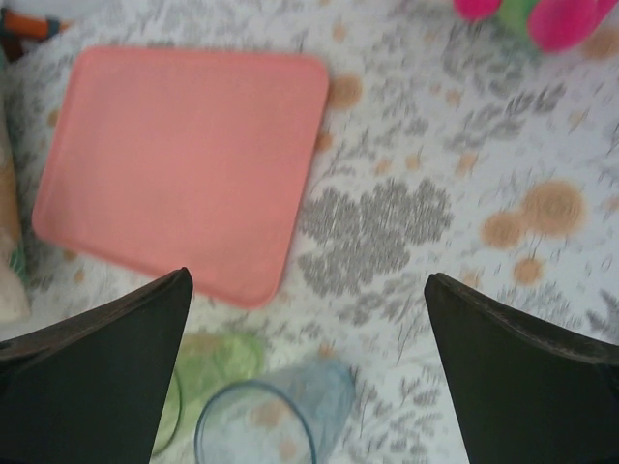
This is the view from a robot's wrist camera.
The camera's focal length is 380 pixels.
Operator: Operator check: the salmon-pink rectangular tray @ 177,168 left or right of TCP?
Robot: Left.
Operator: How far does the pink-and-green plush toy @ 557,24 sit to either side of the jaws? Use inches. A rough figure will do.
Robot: Right by 7 inches.
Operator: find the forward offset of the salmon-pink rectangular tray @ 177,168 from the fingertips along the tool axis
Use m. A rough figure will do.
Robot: About 0.26 meters.
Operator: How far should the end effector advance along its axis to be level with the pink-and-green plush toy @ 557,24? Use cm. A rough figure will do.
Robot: About 20 centimeters.
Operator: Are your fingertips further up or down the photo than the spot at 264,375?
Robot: Up.
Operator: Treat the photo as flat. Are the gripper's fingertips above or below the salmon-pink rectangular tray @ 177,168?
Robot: Below.
